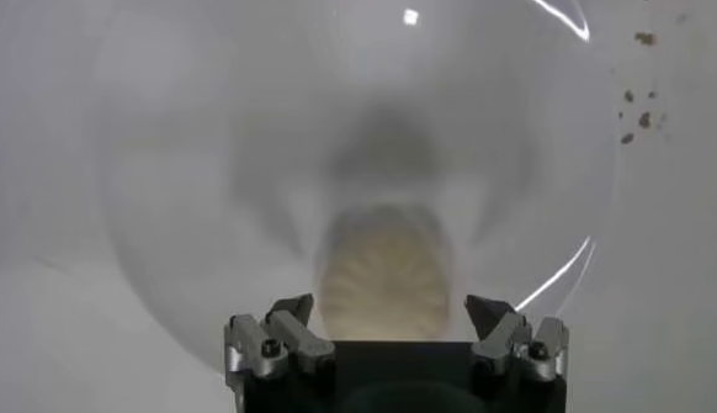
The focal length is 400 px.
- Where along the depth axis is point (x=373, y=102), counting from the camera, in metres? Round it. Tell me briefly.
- From where the picture was taken, point (x=373, y=102) is about 0.26 metres away.
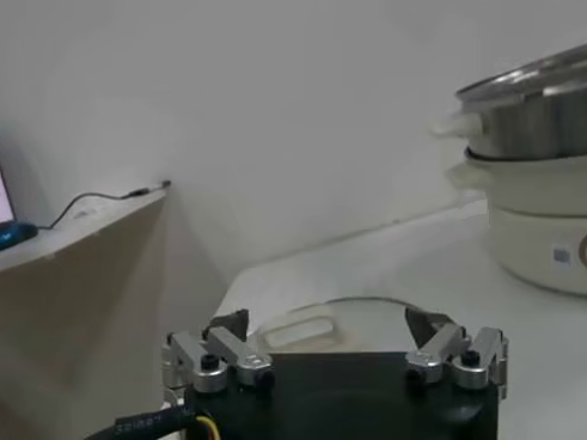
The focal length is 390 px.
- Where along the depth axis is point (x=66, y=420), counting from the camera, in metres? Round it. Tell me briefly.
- From where the picture was taken, point (x=66, y=420) is about 1.01 metres away.
